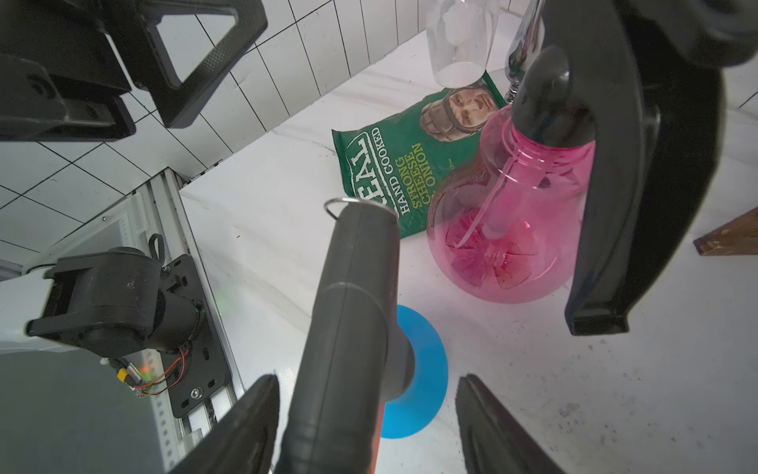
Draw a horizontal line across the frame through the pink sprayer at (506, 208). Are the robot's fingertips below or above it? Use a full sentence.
In the frame, the robot's fingertips are below the pink sprayer at (506, 208).
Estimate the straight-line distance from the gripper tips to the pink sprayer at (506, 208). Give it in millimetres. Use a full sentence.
The pink sprayer at (506, 208) lies roughly 172 mm from the fingertips.
